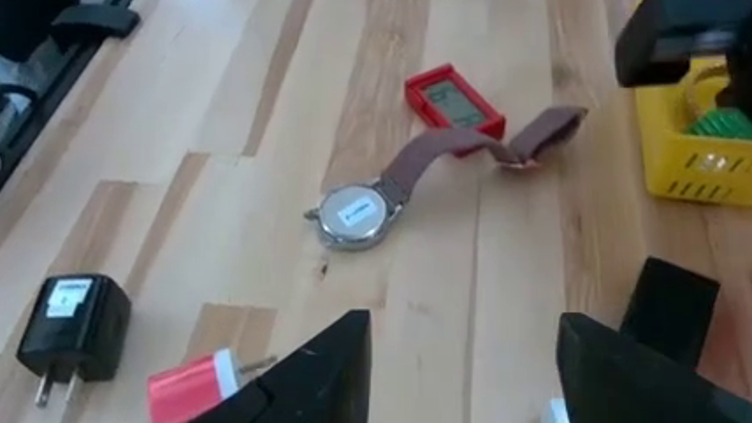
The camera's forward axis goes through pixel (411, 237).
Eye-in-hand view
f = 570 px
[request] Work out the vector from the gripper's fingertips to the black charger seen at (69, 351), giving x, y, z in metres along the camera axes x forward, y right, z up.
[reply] (0.124, -0.152, -0.029)
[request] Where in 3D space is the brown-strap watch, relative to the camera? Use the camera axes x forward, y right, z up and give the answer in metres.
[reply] (0.298, -0.031, 0.011)
